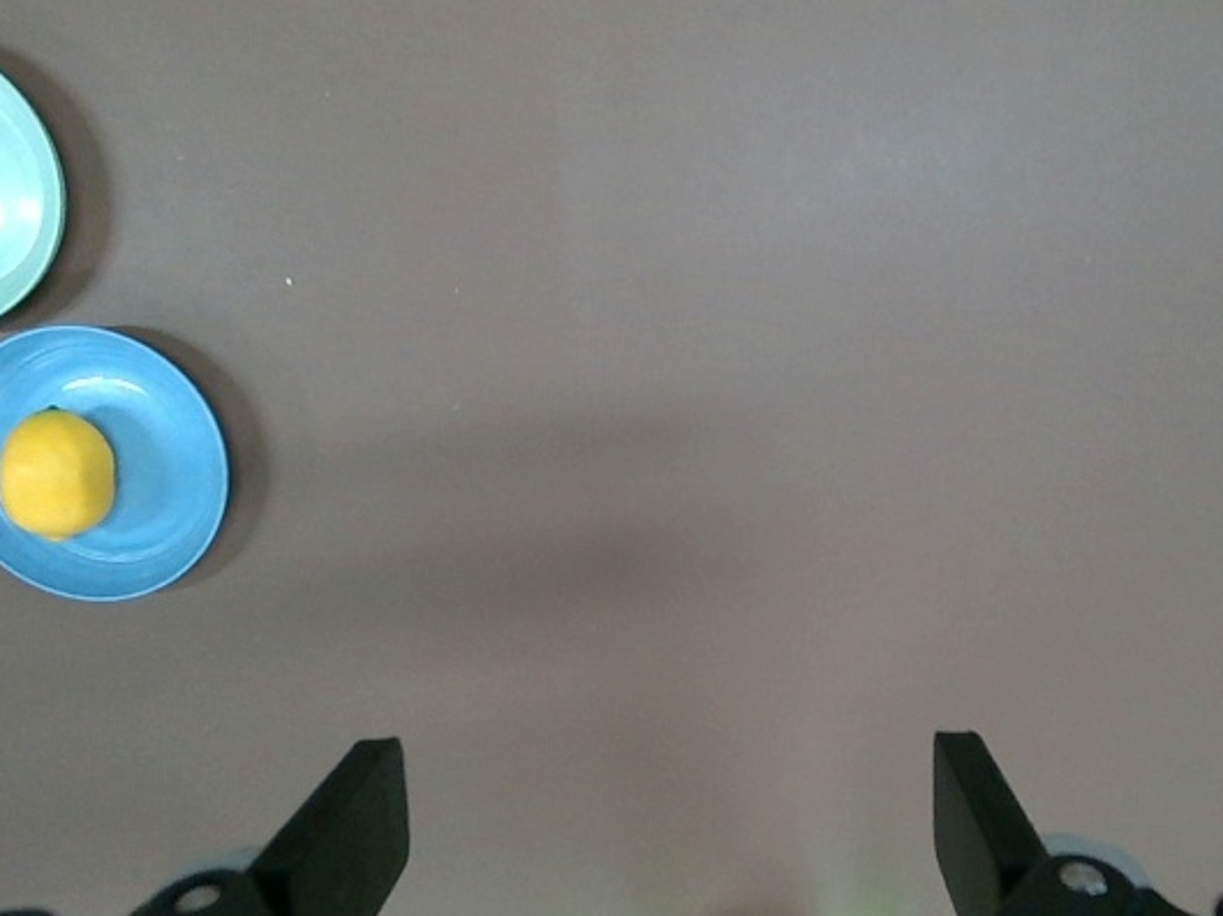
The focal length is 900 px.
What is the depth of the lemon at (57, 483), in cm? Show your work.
Actual size ≈ 8.8 cm
Edge pixels: (57, 410), (57, 540)
Size in the image = 540 - 410 = 130 px
Distance = focal length · actual size / size in the image = 900 · 8.8 / 130 = 60.9 cm
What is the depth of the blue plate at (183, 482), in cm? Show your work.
Actual size ≈ 19.7 cm
Edge pixels: (106, 329), (106, 600)
Size in the image = 600 - 329 = 271 px
Distance = focal length · actual size / size in the image = 900 · 19.7 / 271 = 65.4 cm
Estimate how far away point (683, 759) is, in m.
0.689
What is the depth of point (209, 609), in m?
0.668
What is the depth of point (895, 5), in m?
0.591
